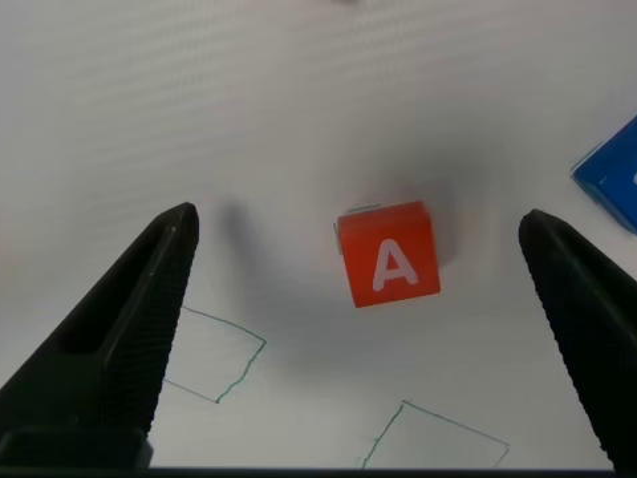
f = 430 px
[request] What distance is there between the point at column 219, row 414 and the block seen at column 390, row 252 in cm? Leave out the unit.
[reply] 10.9
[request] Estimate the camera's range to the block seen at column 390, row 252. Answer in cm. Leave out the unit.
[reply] 13.8
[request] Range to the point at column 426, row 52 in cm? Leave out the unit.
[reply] 12.9
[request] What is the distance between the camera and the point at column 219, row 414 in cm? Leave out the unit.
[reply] 18.7
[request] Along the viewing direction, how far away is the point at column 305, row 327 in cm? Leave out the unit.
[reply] 16.8
